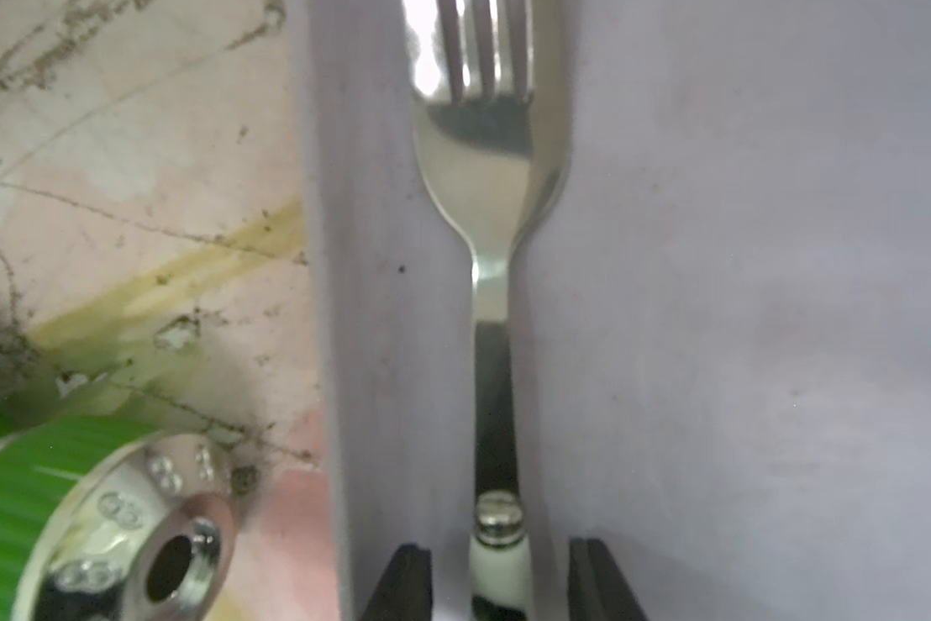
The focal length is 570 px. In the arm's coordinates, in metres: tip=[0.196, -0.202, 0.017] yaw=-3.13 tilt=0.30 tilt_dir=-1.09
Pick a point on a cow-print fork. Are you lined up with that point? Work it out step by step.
Cow-print fork: at (481, 155)
Spot straight below the gripper: (503, 575)
Gap right in the image ≈ -0.003 m
Gap up in the image ≈ 0.066 m
Image right, in the arm's axes = (cos(yaw), sin(yaw)) = (cos(-3.13), sin(-3.13)) = (-1.000, -0.012)
Image up, in the arm's axes = (-sin(yaw), cos(yaw)) = (0.012, -1.000)
Move = gap right · image right + gap up · image up = -0.003 · (-1.000, -0.012) + 0.066 · (0.012, -1.000) = (0.004, -0.066) m
New position = tip + move = (0.196, -0.202) + (0.004, -0.066) = (0.200, -0.268) m
Distance to move = √(0.004² + (-0.066)²) = 0.066 m
Lined up (within 0.02 m)? 0.066 ≥ 0.02, so no
